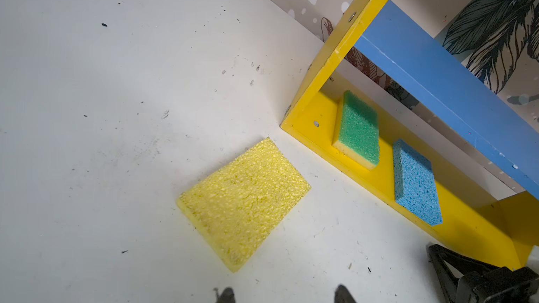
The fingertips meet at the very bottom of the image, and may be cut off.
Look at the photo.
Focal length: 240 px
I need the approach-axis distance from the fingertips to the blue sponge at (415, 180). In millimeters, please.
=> approximately 256 mm
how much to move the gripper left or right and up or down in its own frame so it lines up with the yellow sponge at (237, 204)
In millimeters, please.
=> 40 mm left, 43 mm down
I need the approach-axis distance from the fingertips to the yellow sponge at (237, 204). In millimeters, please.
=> approximately 117 mm
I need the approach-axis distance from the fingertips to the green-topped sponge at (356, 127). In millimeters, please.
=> approximately 275 mm
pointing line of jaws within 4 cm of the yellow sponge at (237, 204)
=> no
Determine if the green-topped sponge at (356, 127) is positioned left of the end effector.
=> no
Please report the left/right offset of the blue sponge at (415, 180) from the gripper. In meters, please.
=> 0.210 m right
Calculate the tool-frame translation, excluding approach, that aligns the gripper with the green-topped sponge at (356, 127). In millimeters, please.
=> 113 mm right, 29 mm down
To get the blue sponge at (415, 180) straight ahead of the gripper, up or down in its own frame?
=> down
